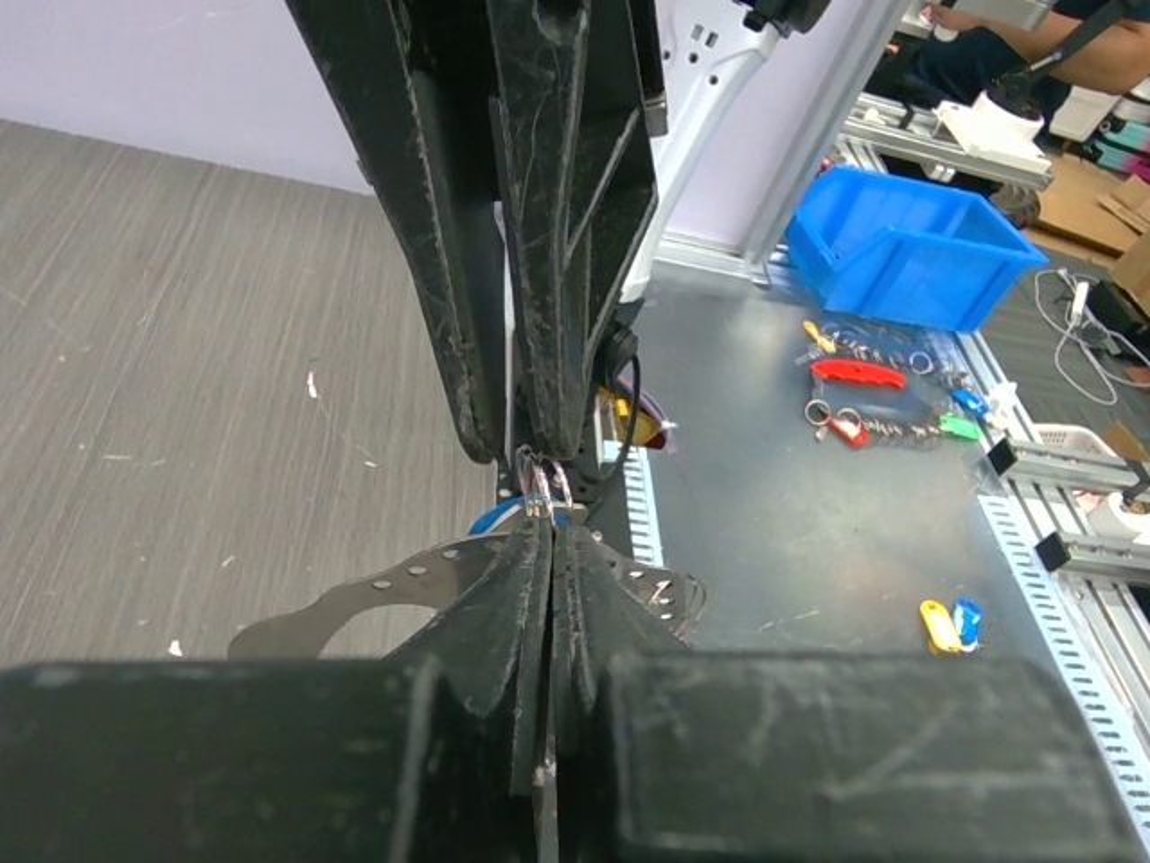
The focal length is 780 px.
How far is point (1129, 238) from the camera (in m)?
3.582
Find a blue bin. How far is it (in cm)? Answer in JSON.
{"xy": [911, 256], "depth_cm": 82.8}
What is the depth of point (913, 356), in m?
0.869
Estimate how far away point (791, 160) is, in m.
0.834
